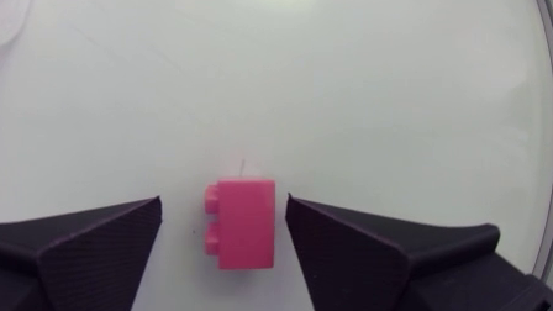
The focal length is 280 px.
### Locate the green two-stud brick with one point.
Not in view

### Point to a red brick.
(241,223)

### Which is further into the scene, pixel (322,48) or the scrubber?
Not in this picture

